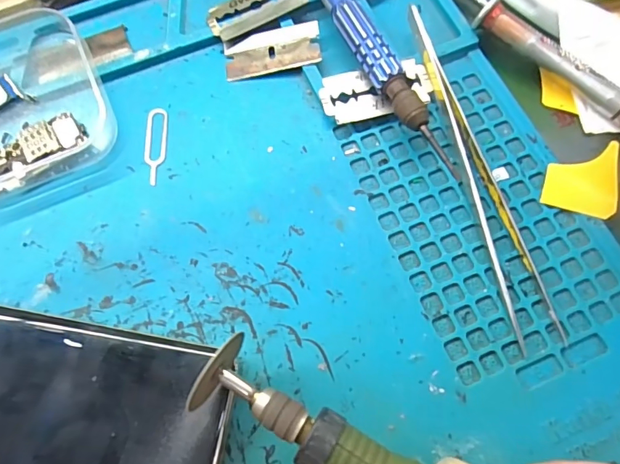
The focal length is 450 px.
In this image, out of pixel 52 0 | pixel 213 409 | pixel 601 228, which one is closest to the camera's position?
pixel 213 409

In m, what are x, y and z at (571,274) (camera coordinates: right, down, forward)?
(0.088, 0.014, 0.149)

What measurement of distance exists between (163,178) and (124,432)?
3.41 inches

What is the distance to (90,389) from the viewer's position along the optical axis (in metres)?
0.13

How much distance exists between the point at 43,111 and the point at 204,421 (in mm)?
131

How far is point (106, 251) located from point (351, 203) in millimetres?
89

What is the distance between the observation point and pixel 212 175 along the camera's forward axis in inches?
6.55

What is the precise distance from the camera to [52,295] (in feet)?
0.51

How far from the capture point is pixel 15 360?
0.452ft

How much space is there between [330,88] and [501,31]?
2.76 inches

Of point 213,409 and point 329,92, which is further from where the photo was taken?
point 329,92

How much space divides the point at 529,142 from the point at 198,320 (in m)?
0.14

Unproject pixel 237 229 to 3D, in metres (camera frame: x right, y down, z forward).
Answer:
(-0.026, -0.001, 0.159)

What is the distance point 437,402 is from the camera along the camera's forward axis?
0.14 m

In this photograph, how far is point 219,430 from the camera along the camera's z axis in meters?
0.13

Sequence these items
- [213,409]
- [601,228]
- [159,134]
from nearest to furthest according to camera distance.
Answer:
[213,409] < [601,228] < [159,134]

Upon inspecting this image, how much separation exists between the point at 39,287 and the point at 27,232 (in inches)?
0.87

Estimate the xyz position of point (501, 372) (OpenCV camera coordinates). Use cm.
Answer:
(6.0, 4.4, 14.0)

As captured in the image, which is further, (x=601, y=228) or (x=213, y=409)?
(x=601, y=228)

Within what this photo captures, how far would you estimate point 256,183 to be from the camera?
0.17 metres

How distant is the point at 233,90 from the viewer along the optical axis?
179 mm

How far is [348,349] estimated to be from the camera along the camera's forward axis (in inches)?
5.67

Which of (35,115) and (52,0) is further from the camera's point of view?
(52,0)
